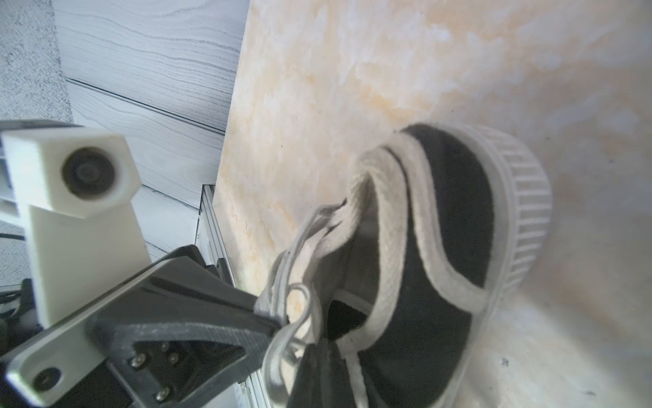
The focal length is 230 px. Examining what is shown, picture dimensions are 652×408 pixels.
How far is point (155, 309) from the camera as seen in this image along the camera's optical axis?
0.093 metres

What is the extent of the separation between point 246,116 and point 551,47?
1.096ft

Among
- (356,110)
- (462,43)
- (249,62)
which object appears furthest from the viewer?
(249,62)

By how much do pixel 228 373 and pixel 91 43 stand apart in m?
0.507

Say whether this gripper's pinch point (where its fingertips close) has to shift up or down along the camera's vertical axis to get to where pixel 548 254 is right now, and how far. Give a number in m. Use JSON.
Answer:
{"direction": "up", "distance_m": 0.036}

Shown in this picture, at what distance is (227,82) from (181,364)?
467 mm

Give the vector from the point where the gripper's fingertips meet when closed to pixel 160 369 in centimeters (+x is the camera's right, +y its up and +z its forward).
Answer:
(-7.2, -1.2, 0.5)

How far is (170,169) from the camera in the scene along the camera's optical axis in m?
0.509

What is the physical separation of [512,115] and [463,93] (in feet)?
0.084

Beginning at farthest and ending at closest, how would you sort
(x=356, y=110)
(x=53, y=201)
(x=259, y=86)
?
(x=259, y=86) → (x=356, y=110) → (x=53, y=201)

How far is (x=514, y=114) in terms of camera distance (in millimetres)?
102

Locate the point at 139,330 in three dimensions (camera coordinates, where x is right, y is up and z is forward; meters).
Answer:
(-0.072, -0.041, 0.089)

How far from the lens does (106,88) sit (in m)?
0.388

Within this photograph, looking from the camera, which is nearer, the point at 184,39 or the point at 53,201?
the point at 53,201

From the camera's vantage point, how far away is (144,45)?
37.4 centimetres

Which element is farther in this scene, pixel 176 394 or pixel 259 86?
pixel 259 86

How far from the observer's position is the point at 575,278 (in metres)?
0.089

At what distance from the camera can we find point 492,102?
0.356 ft

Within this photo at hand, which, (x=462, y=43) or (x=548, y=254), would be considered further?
(x=462, y=43)

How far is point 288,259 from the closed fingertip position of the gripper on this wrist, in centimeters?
3.7

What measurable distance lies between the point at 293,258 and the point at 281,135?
193 mm

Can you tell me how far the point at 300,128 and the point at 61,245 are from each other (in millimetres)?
189

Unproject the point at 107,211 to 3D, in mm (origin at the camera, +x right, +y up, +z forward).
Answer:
(-107, 2, 114)

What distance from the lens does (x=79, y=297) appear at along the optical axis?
107mm

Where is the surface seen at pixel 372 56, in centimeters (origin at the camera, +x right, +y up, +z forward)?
(3.6, 10.6, 16.2)

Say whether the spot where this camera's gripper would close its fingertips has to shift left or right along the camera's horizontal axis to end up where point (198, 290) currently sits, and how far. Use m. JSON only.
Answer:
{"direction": "left", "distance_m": 0.056}

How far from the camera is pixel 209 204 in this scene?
532mm
